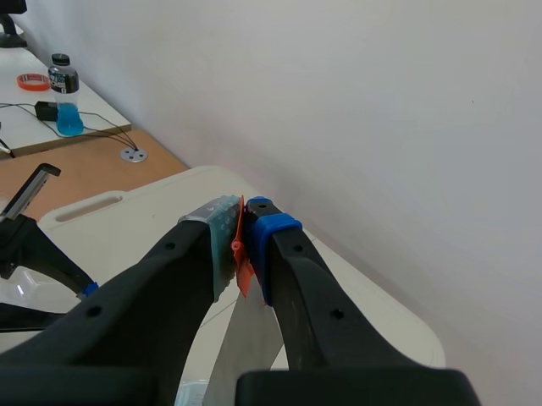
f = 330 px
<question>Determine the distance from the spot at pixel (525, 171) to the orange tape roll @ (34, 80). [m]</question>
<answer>1.389</answer>
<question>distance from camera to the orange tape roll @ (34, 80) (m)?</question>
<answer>1.106</answer>
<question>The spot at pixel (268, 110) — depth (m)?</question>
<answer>0.741</answer>
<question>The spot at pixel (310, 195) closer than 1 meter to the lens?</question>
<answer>yes</answer>
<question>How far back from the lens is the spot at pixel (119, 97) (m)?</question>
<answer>1.111</answer>
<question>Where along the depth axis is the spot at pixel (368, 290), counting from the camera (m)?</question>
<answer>0.536</answer>
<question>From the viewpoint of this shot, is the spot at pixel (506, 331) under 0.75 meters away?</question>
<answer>yes</answer>
